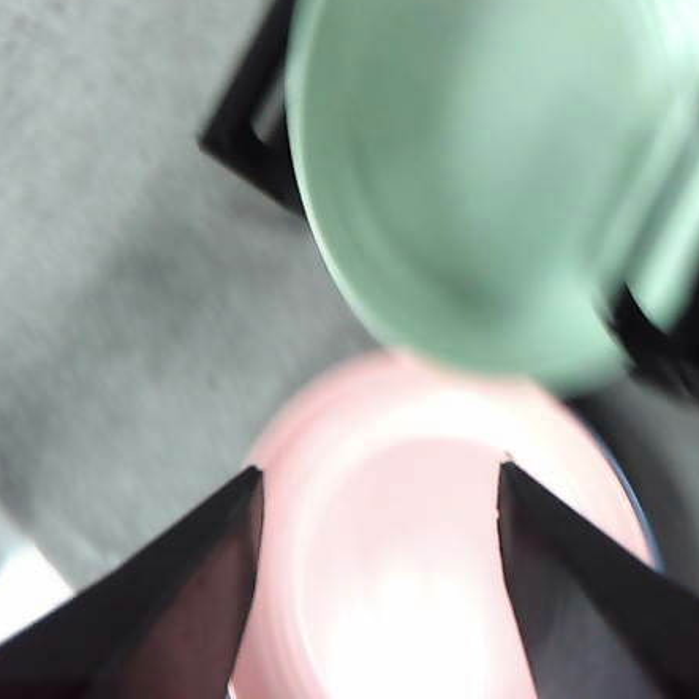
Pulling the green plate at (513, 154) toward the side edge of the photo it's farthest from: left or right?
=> Left
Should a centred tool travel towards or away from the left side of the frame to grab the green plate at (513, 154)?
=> Away from
